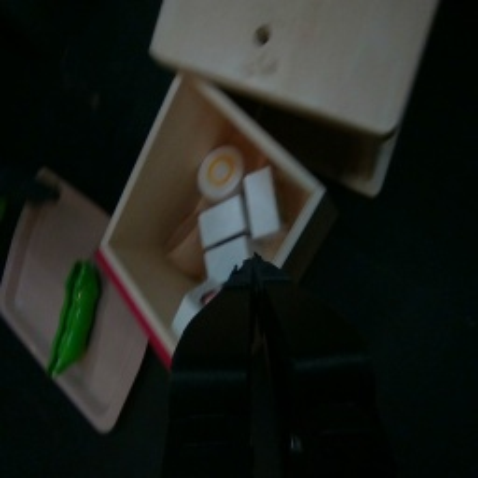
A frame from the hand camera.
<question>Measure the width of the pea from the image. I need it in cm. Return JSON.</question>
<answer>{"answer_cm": 3.2}</answer>
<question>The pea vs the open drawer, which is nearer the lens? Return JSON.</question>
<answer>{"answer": "open drawer"}</answer>
